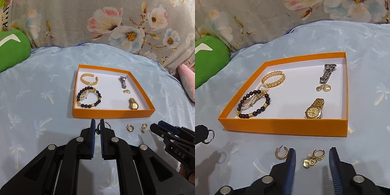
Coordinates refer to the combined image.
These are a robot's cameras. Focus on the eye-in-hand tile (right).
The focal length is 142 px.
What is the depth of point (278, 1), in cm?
37.6
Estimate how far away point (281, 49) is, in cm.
43.1
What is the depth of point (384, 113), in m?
0.18
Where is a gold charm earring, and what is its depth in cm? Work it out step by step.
Location: (315, 157)
Opposite edges: (302, 165), (324, 151)
Size in the image = √((324 − 302)² + (165 − 151)²) = 26 px
Actual size ≈ 3.1 cm
Depth = focal length × actual size / size in the image = 142 × 3.1 / 26 = 16.9 cm
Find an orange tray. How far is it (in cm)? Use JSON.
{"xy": [283, 128], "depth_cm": 18.0}
